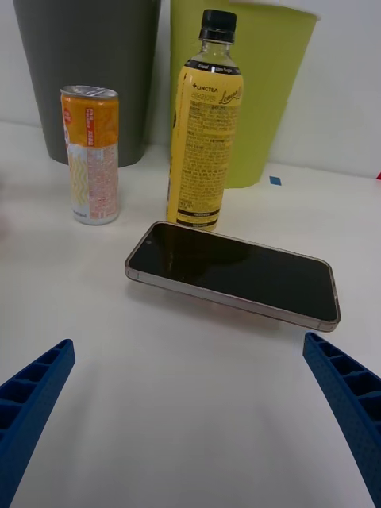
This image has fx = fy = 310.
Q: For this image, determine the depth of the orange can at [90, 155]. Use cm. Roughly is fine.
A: The orange can at [90, 155] sits about 30 cm away.
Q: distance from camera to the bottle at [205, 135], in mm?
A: About 292 mm from the camera.
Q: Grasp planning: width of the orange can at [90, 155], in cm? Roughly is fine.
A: 5 cm
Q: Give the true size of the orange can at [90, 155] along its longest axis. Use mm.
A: Around 138 mm long.
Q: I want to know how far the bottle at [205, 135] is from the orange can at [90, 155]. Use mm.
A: That's roughly 113 mm.
